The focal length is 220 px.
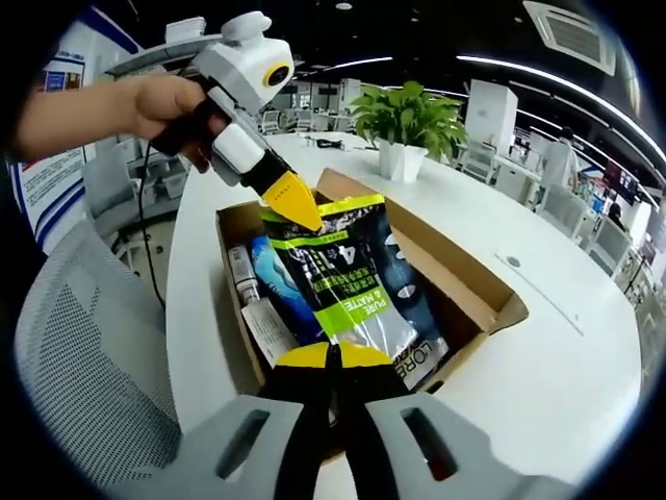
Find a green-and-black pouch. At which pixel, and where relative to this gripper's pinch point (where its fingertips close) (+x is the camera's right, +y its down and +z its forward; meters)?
(343, 276), offset (-0.004, -0.034, 0.031)

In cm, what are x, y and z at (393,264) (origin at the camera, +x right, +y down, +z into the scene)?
(4.8, 1.4, 17.4)

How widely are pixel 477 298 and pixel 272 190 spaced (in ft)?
0.974

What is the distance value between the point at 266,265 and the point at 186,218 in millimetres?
306

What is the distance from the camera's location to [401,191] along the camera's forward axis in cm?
60.1

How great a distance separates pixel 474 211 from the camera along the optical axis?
21.25 inches

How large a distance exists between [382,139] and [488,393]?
67.0 centimetres

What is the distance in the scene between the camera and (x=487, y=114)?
3.463m

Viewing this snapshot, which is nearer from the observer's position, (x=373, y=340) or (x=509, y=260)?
(x=373, y=340)

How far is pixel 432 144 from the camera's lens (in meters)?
0.547

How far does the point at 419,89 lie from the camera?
0.463m

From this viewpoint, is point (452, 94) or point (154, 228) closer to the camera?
point (154, 228)

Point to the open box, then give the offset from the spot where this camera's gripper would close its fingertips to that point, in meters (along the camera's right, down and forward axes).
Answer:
(474, 281), offset (0.194, -0.004, 0.145)

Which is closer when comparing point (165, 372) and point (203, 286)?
point (165, 372)

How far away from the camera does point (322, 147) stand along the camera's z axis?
1032 mm

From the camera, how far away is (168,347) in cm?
18.2

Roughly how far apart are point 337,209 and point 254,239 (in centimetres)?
18.7

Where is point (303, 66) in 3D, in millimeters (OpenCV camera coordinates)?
(-930, -5432, 4913)

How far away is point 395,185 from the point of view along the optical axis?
2.080 feet
